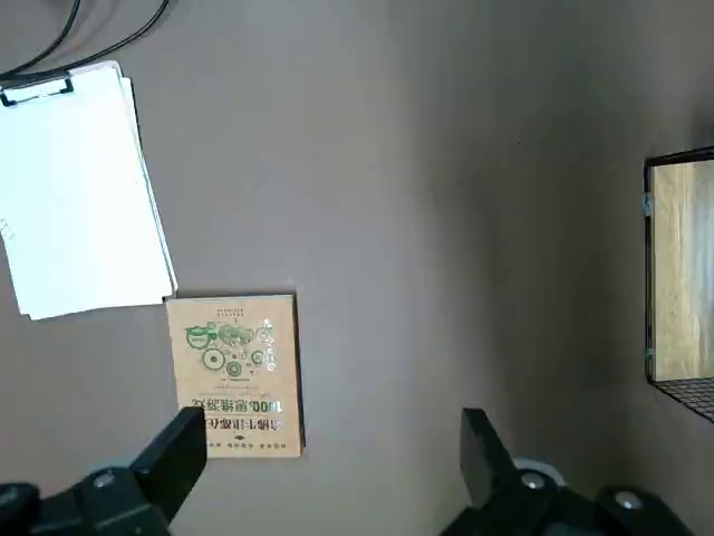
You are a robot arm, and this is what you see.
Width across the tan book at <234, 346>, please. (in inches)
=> 6.8 inches.
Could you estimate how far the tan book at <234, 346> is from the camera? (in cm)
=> 59.0 centimetres.
